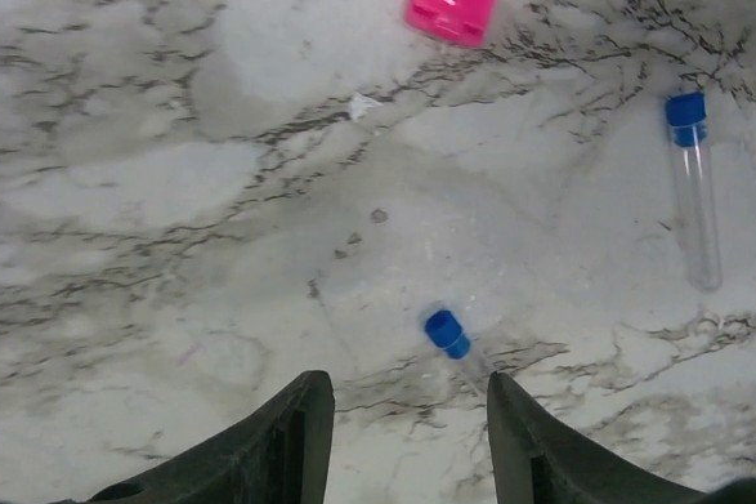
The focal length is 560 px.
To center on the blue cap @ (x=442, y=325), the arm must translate right.
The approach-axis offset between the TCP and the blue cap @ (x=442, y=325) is 5.0 centimeters.
